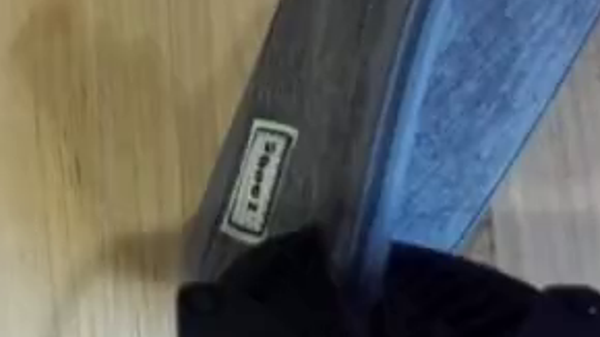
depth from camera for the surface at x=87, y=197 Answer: 28.3 centimeters
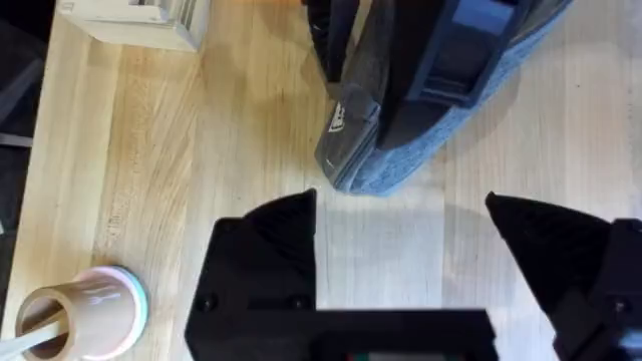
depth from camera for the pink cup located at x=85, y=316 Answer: 28.0 centimeters
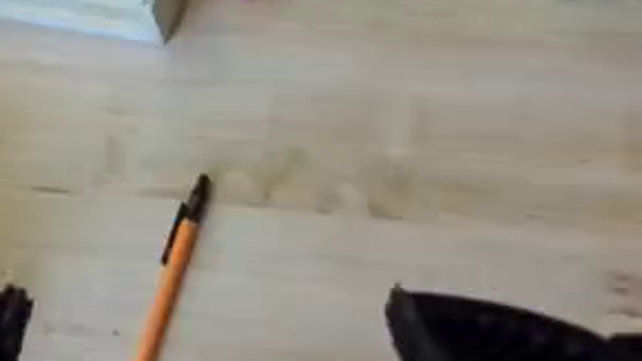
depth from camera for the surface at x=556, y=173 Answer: 52.8 centimeters
